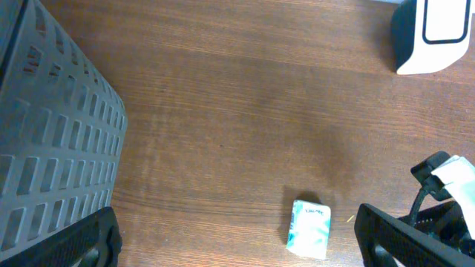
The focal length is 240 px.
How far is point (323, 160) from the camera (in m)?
0.400
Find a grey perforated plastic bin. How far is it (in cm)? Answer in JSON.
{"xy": [63, 118], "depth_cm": 21.4}
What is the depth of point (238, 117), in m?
0.408
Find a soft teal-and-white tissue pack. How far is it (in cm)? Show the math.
Location: (309, 231)
Opposite edges: (290, 226), (328, 232)
Span in pixels = √((328 - 290)² + (232 - 226)²) = 38 px
Actual span ≈ 5.5 cm
Distance = focal length × actual span / span in pixels = 240 × 5.5 / 38 = 34.7 cm
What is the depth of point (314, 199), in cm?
38.8
